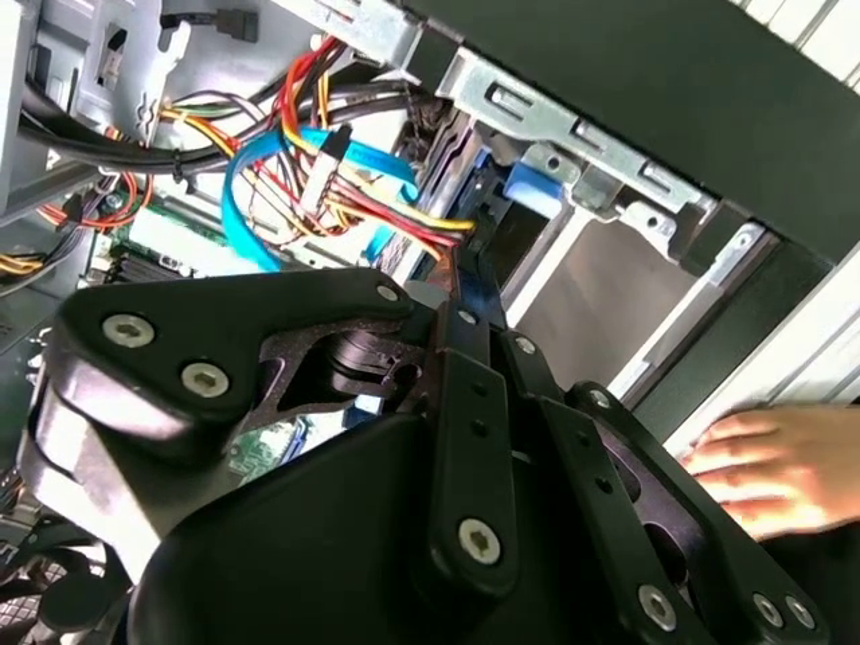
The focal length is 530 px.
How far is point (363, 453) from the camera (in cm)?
7.9
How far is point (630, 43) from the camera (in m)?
0.122
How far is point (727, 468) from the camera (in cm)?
38.5
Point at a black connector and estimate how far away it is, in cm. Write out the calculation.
Position in the image: (237, 23)
Edges: (215, 26), (258, 26)
Span in the image = 258 - 215 = 43 px
Real span ≈ 2.1 cm
Depth = focal length × real span / span in the image = 530 × 2.1 / 43 = 25.9 cm
